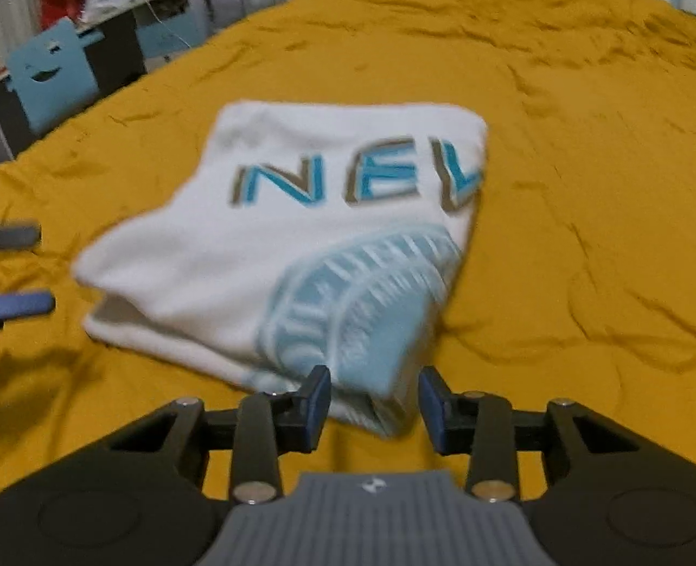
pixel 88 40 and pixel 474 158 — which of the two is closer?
pixel 474 158

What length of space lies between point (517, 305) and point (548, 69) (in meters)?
0.521

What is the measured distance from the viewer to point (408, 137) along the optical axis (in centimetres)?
33.4

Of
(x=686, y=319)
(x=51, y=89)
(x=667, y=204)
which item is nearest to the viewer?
(x=686, y=319)

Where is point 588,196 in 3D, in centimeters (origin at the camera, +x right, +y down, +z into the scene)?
(21.2, -7.7, 30.8)

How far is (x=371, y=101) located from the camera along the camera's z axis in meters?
0.494

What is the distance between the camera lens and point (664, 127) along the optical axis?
1.252ft

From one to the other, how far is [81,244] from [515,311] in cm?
40.0

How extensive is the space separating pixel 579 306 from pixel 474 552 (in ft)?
0.764

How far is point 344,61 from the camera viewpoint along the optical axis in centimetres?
65.7

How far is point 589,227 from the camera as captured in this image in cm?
28.2

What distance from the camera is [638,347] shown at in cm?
20.0

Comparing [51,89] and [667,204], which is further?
[51,89]

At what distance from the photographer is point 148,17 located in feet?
5.080

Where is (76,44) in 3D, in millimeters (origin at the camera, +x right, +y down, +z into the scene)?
(-1255, -1065, 1295)

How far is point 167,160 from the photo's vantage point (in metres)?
0.448

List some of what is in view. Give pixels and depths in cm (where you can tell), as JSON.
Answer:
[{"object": "blue chair", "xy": [52, 71]}, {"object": "yellow bedspread", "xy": [624, 184], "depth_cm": 31.0}, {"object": "small white T-shirt", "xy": [293, 239]}]

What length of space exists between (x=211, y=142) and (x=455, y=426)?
0.365 m
